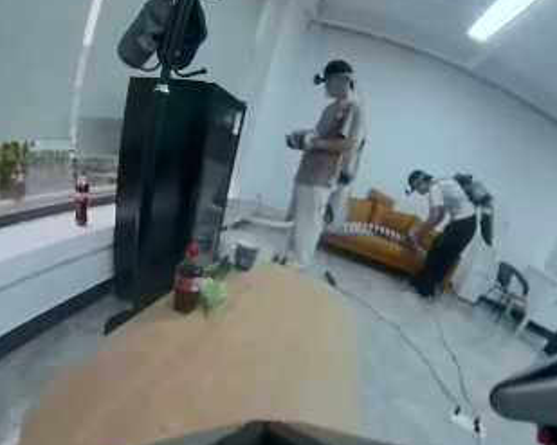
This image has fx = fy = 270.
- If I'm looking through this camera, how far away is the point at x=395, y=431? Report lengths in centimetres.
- ~84.5 centimetres
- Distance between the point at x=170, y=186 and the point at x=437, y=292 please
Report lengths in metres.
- ~2.824 metres
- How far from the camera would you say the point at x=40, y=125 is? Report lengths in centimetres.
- ~82.4 centimetres
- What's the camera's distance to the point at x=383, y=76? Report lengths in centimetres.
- ~306.1 centimetres
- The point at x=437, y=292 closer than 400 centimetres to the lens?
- yes
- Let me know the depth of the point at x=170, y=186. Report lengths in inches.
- ~40.3 inches
